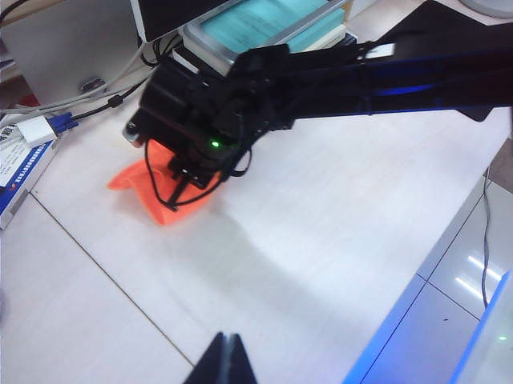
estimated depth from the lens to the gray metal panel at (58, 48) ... 54.9 cm.
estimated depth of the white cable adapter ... 55.1 cm.
